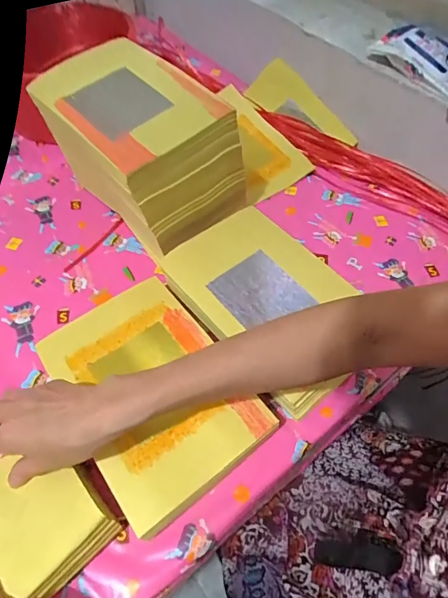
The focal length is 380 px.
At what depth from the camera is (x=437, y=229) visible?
0.562 meters

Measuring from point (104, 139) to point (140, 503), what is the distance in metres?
0.377

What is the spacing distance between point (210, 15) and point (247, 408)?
0.897 meters

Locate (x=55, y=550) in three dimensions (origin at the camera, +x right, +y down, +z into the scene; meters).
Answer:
(-0.140, 0.208, 0.315)

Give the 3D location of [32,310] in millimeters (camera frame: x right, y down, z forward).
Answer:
(-250, 15, 498)

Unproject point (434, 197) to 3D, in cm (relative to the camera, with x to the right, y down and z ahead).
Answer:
(32.3, -15.6, 58.4)

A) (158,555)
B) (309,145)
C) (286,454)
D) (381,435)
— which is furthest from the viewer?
(309,145)

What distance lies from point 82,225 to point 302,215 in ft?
1.101

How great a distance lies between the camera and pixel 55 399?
0.318 m

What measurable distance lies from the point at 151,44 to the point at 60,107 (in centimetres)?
56.2

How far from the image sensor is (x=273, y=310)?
45.1 cm

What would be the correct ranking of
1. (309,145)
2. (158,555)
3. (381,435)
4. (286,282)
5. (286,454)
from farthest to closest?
(309,145)
(381,435)
(286,282)
(286,454)
(158,555)

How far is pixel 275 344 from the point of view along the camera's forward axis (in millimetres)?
312

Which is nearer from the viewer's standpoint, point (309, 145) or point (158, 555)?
point (158, 555)

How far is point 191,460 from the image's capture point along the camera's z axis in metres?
0.361

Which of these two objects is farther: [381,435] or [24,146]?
[24,146]

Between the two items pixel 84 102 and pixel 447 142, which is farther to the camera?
pixel 447 142

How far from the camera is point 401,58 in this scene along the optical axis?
0.566 metres

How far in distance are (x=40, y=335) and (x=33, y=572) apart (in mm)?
253

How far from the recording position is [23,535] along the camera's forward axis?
1.060 ft

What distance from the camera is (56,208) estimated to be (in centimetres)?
60.1

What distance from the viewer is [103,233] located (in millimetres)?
570

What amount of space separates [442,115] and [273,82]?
39.1 centimetres
